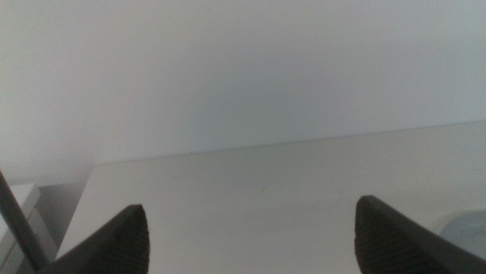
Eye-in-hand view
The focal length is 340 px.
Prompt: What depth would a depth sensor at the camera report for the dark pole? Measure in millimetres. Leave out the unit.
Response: 377

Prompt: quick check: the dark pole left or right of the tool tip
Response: left

